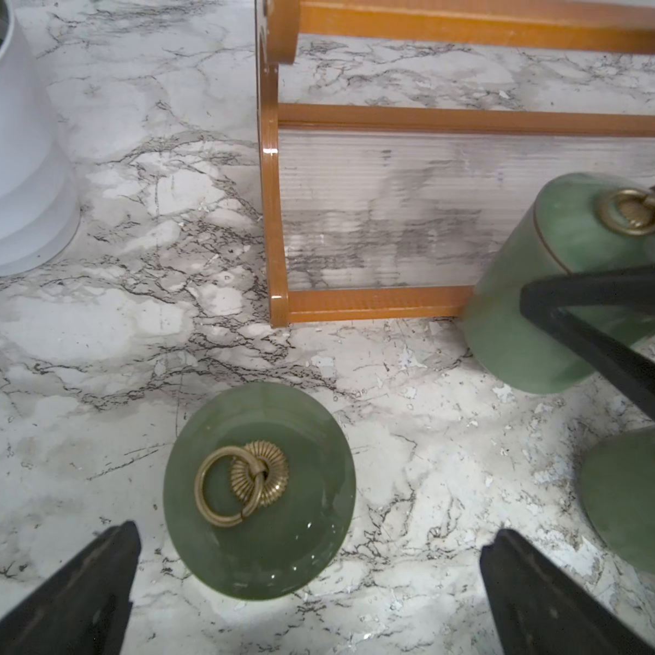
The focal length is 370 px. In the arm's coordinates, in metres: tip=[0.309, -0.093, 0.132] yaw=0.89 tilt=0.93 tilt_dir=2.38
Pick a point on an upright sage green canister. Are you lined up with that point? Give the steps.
Upright sage green canister: at (261, 489)
Where the gripper would land if lowered straight down: (295, 537)
Error right in the picture: about -0.013 m
Error up in the picture: about 0.014 m
Picture right, in the arm's axes = (cos(yaw), sin(yaw)) = (cos(0.89), sin(0.89)) = (0.629, 0.777)
Picture up, in the arm's axes = (-sin(yaw), cos(yaw)) = (-0.777, 0.629)
Move = error right * picture right + error up * picture up = -0.013 * (0.629, 0.777) + 0.014 * (-0.777, 0.629) = (-0.019, -0.001) m
Goal = tip + move = (0.309, -0.093) + (-0.019, -0.001) = (0.290, -0.094) m
Distance to move = sqrt((-0.019)^2 + (-0.001)^2) = 0.019 m
Lined up (within 0.02 m)? 0.019 < 0.02, so yes
